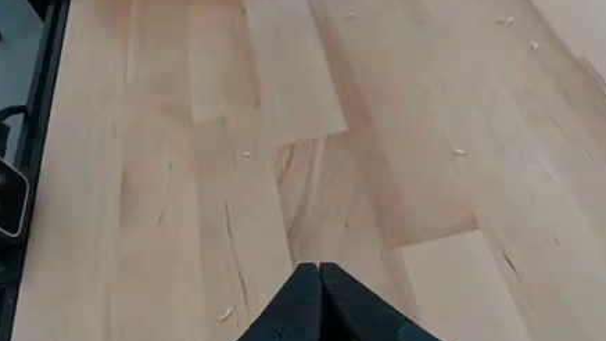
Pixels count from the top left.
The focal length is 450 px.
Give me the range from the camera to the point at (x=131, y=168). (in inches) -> The camera is 10.6 in from the point at (x=131, y=168).
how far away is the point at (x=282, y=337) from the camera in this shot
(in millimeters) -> Maybe 67 mm.
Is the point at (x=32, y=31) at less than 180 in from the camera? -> Yes.
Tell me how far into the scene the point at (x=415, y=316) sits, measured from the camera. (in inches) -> The depth is 7.8 in.
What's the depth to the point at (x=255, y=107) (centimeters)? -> The depth is 28.5 cm.
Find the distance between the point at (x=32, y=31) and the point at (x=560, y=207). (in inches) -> Best guess: 85.7 in.
